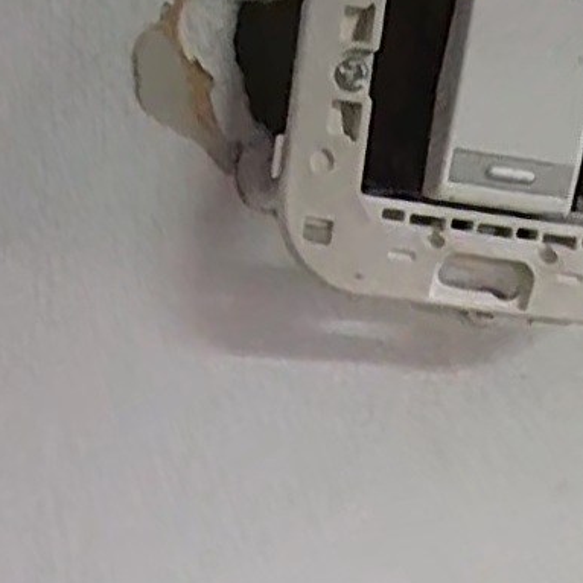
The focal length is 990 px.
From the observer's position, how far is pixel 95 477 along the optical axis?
203mm

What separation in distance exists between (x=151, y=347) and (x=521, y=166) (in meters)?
0.08

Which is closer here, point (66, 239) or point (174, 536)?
point (66, 239)

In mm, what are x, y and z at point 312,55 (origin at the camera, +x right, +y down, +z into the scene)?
(3, -37, 155)

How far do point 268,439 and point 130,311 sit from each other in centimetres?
3.8

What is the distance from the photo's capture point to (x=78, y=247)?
189mm

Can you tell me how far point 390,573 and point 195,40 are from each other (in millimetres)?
118

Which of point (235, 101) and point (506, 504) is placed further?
point (506, 504)

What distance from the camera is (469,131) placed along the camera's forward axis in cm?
15.2

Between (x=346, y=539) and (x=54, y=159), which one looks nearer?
(x=54, y=159)

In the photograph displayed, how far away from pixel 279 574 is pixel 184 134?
0.317ft

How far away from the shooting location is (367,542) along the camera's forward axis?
0.21 meters

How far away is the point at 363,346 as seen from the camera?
0.20m

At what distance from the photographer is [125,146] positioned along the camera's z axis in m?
0.18

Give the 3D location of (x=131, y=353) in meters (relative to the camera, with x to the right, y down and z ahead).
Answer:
(-0.032, 0.012, 0.196)

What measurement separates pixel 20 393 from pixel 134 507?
33 millimetres

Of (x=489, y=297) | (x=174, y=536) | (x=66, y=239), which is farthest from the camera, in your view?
(x=174, y=536)

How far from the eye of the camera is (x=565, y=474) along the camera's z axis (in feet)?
0.68

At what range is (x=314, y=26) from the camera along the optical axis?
0.15 meters

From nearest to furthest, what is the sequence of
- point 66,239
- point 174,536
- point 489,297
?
point 489,297, point 66,239, point 174,536

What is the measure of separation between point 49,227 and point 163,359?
3.4 cm

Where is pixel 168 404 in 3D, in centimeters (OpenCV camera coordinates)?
(-2.5, 2.2, 19.9)

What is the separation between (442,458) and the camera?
20.3 centimetres
